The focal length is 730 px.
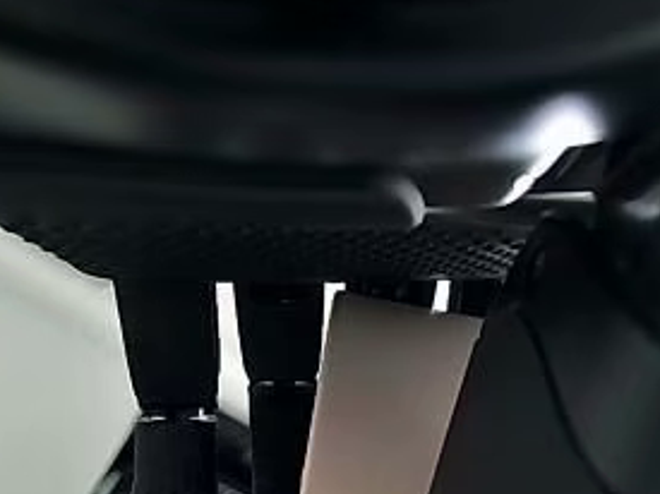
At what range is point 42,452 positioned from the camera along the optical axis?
0.918m

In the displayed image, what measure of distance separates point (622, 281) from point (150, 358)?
10.8 cm

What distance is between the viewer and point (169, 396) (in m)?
0.148

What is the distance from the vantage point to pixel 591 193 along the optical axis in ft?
0.205

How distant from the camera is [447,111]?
0.175 feet

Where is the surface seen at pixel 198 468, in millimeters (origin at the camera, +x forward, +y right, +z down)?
(147, -28, 46)

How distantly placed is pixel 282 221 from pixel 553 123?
2.4cm

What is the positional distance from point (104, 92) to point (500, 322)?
1.46 inches

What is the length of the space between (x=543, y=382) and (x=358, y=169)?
0.022 meters

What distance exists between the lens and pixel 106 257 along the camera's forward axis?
0.318ft

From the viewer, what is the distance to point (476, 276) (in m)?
0.095

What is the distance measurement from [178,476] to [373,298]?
0.069 meters

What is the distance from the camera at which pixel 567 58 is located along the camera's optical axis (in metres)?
0.050

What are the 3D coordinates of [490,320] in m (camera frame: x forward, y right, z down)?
(0.067, 0.015, 0.007)

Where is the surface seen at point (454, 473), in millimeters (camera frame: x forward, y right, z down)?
(68, 12, 22)

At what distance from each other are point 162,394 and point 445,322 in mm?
73

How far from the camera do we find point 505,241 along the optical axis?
8.6cm

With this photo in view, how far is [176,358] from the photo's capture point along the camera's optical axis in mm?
144
